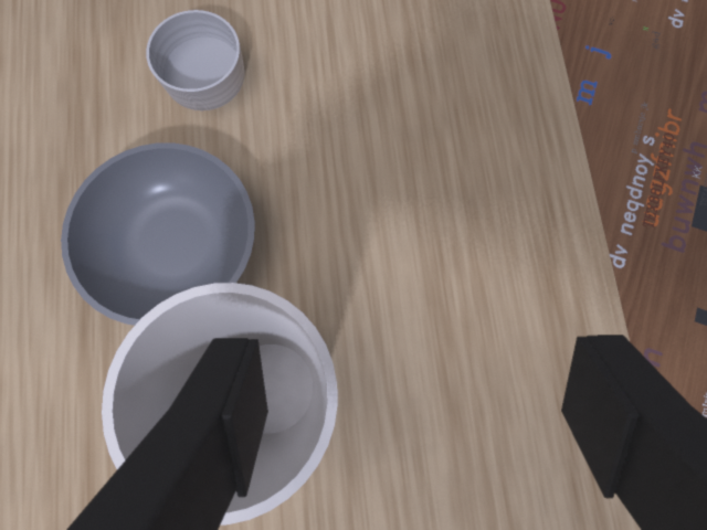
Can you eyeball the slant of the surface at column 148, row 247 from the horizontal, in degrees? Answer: Around 0°
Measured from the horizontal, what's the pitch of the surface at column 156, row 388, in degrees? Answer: Around 84°
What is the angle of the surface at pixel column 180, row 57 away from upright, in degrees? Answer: Around 90°
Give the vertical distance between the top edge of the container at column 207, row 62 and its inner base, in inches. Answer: Around 0.7 inches
